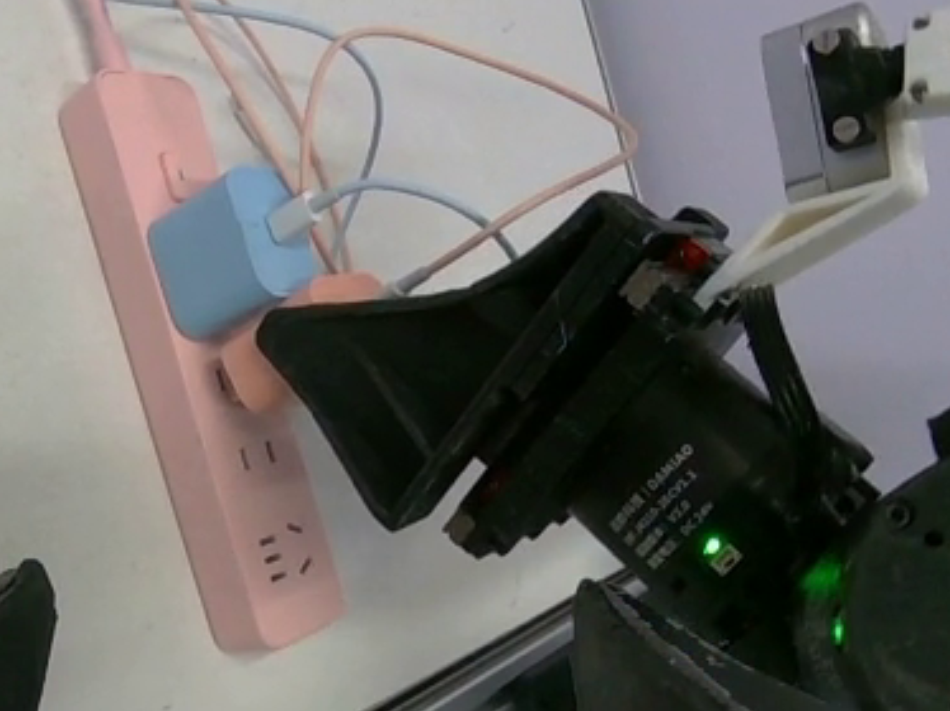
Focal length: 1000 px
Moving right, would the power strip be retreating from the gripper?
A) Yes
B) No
B) No
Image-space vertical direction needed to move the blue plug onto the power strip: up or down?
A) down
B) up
B) up
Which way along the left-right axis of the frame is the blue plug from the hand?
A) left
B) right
A) left
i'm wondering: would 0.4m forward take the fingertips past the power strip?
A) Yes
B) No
A) Yes
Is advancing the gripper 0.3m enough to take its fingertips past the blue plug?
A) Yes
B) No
A) Yes
